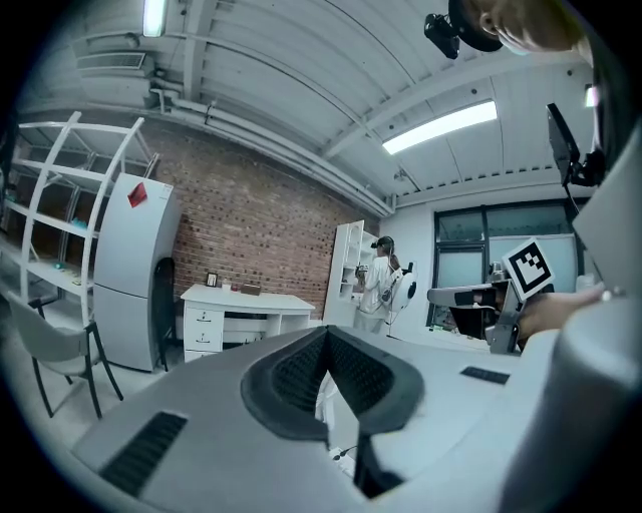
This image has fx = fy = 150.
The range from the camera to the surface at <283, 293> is 1.9 meters.
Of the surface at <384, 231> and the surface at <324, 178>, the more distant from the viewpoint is the surface at <384, 231>.
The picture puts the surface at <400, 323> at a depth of 2.4 meters.
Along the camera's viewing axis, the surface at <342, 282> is 2.2 meters out.
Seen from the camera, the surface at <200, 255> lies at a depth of 1.4 meters.
